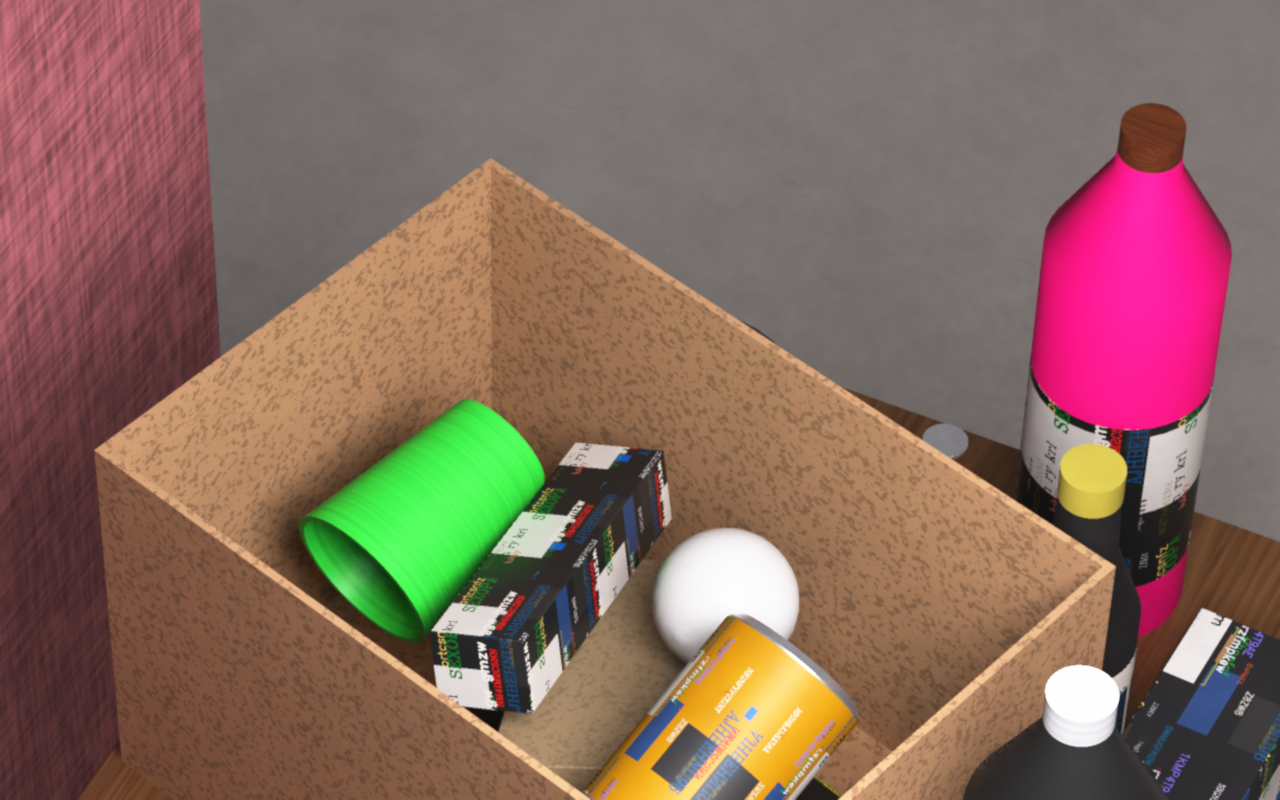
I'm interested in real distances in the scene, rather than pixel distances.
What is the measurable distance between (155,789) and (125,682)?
0.07 m

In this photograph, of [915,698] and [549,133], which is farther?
[549,133]

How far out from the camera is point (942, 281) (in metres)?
3.57

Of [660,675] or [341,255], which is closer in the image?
[660,675]

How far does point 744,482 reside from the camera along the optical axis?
7.797ft

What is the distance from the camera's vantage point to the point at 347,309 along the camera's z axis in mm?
2345

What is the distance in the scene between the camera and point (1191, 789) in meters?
2.32

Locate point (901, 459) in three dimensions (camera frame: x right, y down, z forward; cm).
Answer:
(11.9, 2.7, 227.4)

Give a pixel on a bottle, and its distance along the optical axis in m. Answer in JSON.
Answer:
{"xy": [1130, 346], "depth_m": 2.317}

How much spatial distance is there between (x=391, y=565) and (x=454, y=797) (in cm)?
13.6

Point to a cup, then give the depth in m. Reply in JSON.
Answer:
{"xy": [424, 518], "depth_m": 2.291}

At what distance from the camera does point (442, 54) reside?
3.73m

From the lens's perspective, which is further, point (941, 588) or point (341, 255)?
point (341, 255)

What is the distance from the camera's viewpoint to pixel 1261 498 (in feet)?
11.27

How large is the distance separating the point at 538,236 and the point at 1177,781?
1.304 ft

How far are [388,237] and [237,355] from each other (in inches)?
4.01

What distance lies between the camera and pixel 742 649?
85.01 inches

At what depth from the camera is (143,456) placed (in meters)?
2.27

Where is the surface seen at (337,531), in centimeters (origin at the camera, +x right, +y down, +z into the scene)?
(-14.2, 6.2, 234.2)
